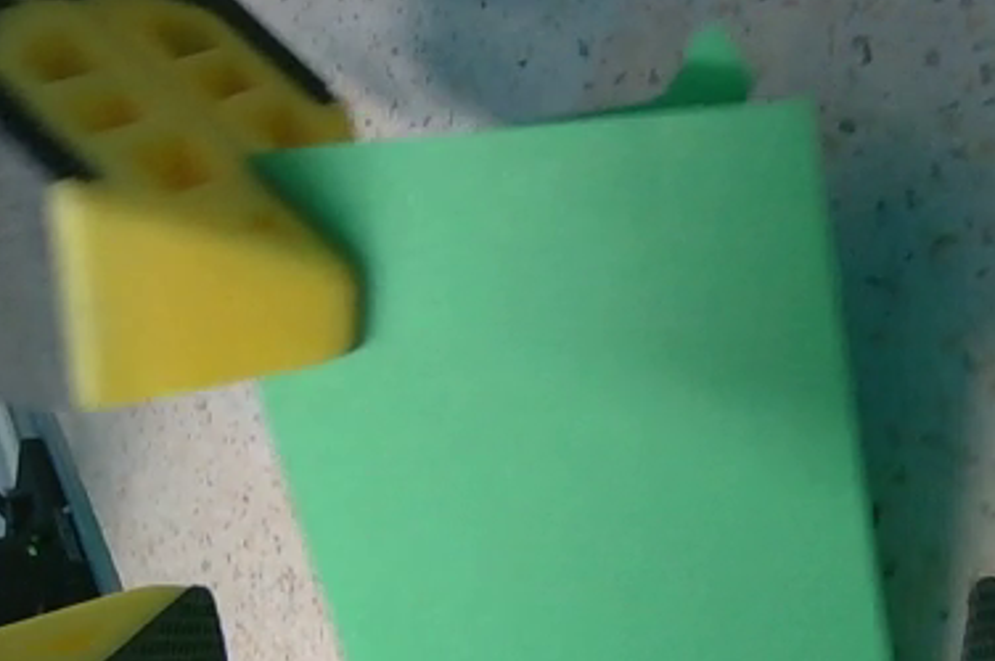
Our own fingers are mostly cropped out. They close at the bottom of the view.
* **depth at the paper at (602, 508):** 5.2 in
